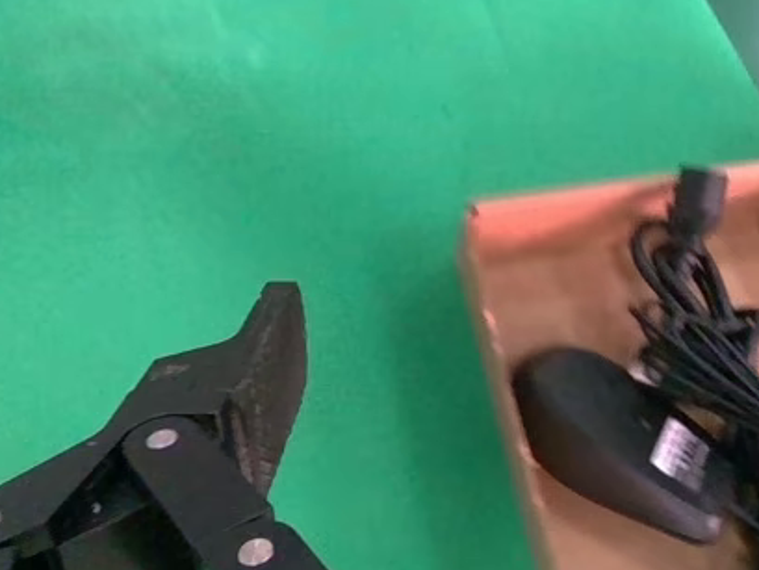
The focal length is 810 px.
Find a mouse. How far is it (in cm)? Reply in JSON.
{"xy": [607, 440], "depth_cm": 32.0}
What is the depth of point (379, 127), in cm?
42.7
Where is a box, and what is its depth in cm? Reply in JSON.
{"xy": [494, 322], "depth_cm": 37.1}
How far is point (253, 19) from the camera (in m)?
0.45
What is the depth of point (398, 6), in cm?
47.3
